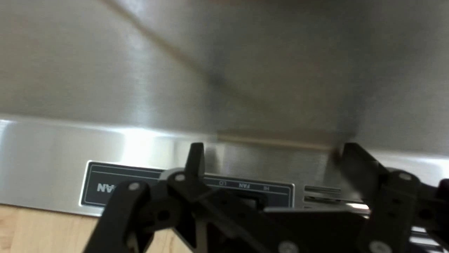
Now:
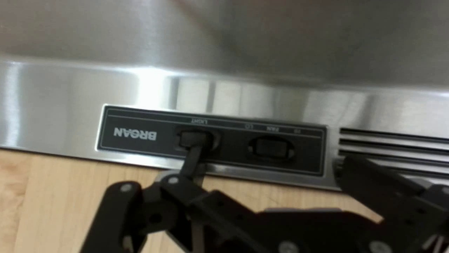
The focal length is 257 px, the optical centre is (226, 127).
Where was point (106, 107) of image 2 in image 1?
[90, 163]
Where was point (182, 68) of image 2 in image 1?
[163, 129]
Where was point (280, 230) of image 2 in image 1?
on the gripper
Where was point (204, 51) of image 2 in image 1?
[182, 119]
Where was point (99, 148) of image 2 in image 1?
[82, 203]
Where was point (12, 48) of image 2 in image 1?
[2, 108]
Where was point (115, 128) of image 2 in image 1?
[99, 184]
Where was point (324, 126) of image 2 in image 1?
[291, 184]
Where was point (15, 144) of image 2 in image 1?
[1, 199]
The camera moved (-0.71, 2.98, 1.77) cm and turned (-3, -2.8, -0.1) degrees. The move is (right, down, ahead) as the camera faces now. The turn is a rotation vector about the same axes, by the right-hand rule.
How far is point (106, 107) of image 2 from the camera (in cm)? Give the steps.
Match in image 1: (90, 163)
Lens distortion: small
With the camera's turn undone = (90, 163) rotated by (3, 2.8, 0.1) degrees = (106, 148)
Shift in y = 148 − 107 = 41 px
Pixels from centre = 148 − 127 = 21 px
Depth = (focal length × move down − pixels from centre × move ahead) ÷ shift = (257 × 2.98 − 21 × 1.77) ÷ 41 = (765.86 − 37.17) ÷ 41 = 728.69 ÷ 41 = 17.8 cm
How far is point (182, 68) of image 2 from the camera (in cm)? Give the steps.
Match in image 1: (163, 129)
Lens distortion: small
With the camera's turn undone = (163, 129) rotated by (3, 2.8, 0.1) degrees = (176, 115)
Shift in y = 115 − 68 = 47 px
Pixels from centre = 115 − 127 = -12 px
Depth = (focal length × move down − pixels from centre × move ahead) ÷ shift = (257 × 2.98 − (-12) × 1.77) ÷ 47 = (765.86 − (-21.24)) ÷ 47 = 787.1 ÷ 47 = 16.7 cm
